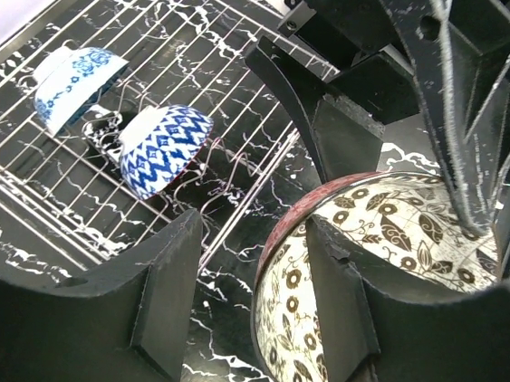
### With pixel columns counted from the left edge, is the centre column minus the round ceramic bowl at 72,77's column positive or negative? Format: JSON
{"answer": "positive"}

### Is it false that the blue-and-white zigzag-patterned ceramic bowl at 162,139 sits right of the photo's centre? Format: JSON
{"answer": "yes"}

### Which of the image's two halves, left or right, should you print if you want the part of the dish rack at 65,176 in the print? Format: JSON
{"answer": "left"}

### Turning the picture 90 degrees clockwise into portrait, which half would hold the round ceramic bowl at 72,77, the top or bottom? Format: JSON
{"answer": "top"}

